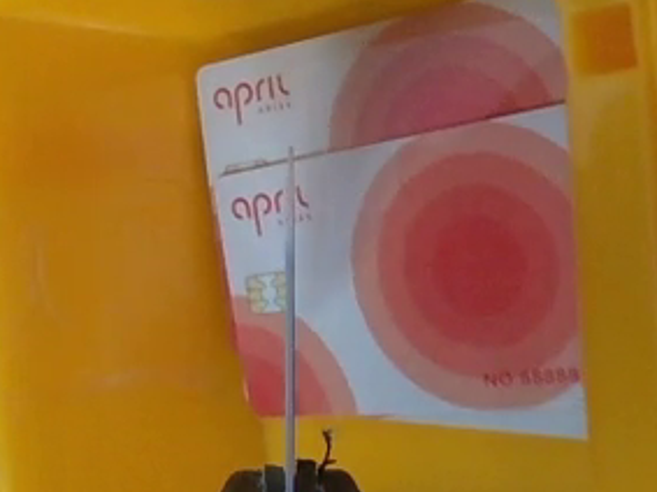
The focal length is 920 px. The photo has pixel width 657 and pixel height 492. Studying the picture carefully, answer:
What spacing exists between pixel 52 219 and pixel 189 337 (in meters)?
0.04

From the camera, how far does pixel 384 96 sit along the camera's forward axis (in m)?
0.18

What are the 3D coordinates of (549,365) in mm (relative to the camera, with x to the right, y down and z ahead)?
(40, 21, 169)

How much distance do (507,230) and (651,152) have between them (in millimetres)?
72

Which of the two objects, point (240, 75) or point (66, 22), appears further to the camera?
point (240, 75)

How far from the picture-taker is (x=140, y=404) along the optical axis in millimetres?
186

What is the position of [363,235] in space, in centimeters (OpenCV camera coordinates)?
(0.7, -0.2, 18.5)

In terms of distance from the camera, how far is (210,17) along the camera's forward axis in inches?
7.09

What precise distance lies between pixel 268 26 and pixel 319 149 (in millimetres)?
29

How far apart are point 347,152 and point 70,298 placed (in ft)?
0.20

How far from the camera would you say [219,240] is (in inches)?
8.01

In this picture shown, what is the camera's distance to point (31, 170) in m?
0.16

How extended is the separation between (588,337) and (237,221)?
108 millimetres

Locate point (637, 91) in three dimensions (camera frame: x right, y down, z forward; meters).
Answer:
(0.033, -0.017, 0.098)

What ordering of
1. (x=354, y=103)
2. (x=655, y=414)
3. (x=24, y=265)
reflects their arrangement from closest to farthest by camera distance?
(x=655, y=414) < (x=24, y=265) < (x=354, y=103)

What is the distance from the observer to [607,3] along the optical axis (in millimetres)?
99

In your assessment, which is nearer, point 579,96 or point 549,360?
point 579,96

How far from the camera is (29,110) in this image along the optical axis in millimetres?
164

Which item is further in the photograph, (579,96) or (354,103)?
(354,103)

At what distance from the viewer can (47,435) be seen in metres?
0.17

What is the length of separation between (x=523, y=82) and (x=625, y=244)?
0.231 ft

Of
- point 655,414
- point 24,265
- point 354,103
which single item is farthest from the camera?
point 354,103

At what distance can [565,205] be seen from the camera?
16.5 centimetres
